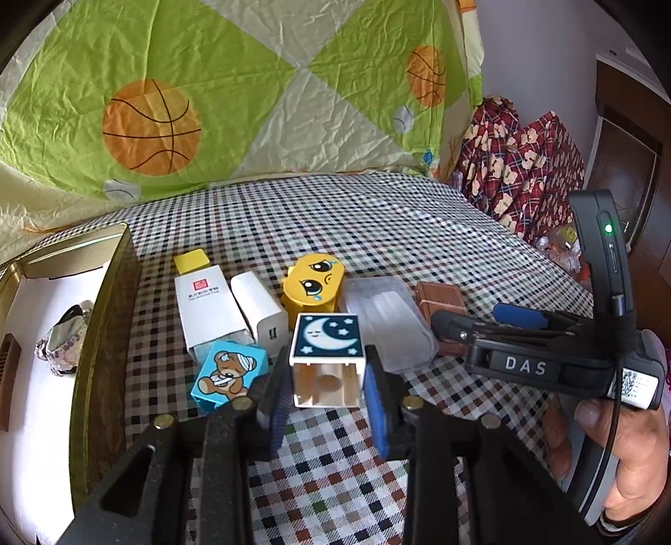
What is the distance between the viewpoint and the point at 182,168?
1.071ft

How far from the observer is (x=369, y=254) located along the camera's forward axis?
28.0 cm

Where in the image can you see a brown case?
[442,304]

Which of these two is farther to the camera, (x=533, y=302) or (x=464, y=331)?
(x=533, y=302)

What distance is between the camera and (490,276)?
28.2 cm

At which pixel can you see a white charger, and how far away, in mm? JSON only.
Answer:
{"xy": [260, 312], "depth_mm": 148}

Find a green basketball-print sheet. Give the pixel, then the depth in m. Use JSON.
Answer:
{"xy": [207, 94], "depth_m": 0.278}

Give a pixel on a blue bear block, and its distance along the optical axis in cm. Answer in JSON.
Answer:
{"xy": [228, 376], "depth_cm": 11.6}

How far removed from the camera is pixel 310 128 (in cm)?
40.5

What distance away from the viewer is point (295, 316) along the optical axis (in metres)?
0.173

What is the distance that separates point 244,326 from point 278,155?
351 millimetres

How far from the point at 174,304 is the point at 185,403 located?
0.307ft

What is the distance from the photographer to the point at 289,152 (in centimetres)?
41.4

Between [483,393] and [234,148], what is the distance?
1.433 feet

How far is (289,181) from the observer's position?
439 mm

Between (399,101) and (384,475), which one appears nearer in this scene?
(384,475)

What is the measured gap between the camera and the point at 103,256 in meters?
0.193

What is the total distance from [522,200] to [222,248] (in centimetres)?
82.8

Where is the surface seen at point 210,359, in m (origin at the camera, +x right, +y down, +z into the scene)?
(-0.066, 0.045, 0.122)

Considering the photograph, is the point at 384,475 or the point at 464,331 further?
the point at 464,331

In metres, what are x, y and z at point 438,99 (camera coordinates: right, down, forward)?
(0.242, -0.408, 0.481)

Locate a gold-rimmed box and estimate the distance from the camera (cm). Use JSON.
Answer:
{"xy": [104, 337], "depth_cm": 11.0}

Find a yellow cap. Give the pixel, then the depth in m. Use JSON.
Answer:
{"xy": [192, 262], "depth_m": 0.197}
